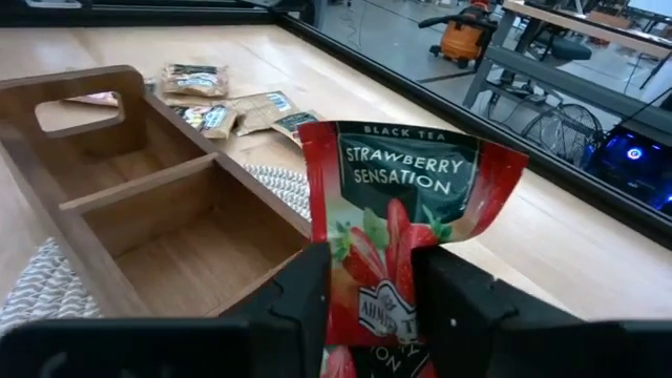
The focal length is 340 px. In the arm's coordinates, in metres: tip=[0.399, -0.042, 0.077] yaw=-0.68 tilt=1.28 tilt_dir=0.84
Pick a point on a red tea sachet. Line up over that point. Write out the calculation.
Red tea sachet: at (404, 226)
Going straight down, the gripper lands at: (370, 248)
Gap right in the image: about 0.003 m
Gap up in the image: about -0.012 m (measured parallel to the ground, though from here the point appears above the landing spot)
Image right, in the arm's axes = (cos(yaw), sin(yaw)) = (cos(-0.68), sin(-0.68)) = (0.778, -0.629)
Image up, in the arm's axes = (-sin(yaw), cos(yaw)) = (0.629, 0.778)
Move = gap right * image right + gap up * image up = 0.003 * (0.778, -0.629) + (-0.012) * (0.629, 0.778) = (-0.005, -0.011) m
Target = tip + move = (0.399, -0.042) + (-0.005, -0.011) = (0.394, -0.053) m
Distance to move = sqrt((-0.005)^2 + (-0.011)^2) = 0.012 m
Lined up to begin with (within 0.02 m)? 0.012 < 0.02, so yes
